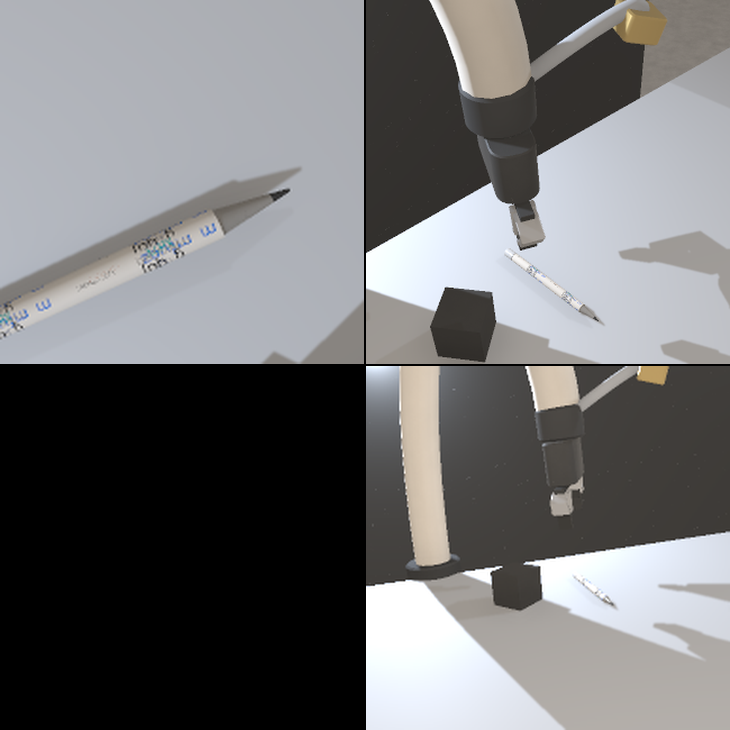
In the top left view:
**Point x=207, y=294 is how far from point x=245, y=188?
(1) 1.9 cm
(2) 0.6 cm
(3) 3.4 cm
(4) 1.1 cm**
3

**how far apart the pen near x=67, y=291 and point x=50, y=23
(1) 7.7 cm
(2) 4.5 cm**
1

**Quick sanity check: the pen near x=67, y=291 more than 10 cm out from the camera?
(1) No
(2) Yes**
2

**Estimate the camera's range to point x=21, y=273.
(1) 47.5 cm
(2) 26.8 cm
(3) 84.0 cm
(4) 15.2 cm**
2

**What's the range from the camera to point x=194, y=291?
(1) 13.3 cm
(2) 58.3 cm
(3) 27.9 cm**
3

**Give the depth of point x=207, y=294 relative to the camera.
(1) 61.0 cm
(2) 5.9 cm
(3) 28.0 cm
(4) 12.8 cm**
3

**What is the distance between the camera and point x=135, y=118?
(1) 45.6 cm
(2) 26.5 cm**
2

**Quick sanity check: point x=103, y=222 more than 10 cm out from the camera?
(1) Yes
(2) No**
1

